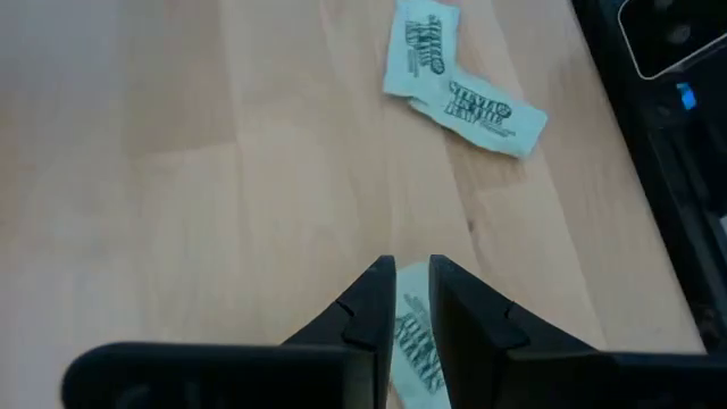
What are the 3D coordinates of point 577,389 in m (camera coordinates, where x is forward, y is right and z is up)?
(0.041, 0.024, -0.020)

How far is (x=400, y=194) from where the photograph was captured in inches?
6.57

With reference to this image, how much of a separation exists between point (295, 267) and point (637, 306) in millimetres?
154

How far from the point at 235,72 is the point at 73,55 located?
0.07m

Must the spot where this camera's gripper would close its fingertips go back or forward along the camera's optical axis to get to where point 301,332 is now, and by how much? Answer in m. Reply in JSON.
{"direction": "back", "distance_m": 0.047}

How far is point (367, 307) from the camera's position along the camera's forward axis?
0.07 meters

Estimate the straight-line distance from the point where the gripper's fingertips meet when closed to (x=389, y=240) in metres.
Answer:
0.05

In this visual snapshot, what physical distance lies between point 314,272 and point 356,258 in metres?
0.02

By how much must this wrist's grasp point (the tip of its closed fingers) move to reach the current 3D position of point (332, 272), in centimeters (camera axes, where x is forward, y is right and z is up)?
(4.6, -2.5, -0.8)

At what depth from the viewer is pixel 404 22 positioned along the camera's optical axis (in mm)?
189

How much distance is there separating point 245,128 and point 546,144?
145mm

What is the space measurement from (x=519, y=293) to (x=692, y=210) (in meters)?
0.10

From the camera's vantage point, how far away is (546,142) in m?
0.18

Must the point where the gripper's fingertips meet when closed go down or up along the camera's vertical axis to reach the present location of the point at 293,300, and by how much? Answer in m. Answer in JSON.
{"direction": "down", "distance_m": 0.019}

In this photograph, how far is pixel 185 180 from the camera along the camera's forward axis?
0.522 ft

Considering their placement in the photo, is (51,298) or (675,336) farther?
(675,336)

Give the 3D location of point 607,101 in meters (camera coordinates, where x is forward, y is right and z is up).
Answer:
(0.190, 0.126, 0.056)

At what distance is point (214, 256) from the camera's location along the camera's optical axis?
152 mm

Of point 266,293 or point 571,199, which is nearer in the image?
point 266,293

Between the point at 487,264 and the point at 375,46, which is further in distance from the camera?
the point at 375,46

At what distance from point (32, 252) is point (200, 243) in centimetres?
6.5

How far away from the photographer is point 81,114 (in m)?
0.16

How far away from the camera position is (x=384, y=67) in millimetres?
182

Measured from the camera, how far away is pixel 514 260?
164 millimetres

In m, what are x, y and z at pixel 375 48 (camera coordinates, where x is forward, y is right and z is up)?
(0.185, 0.004, 0.080)
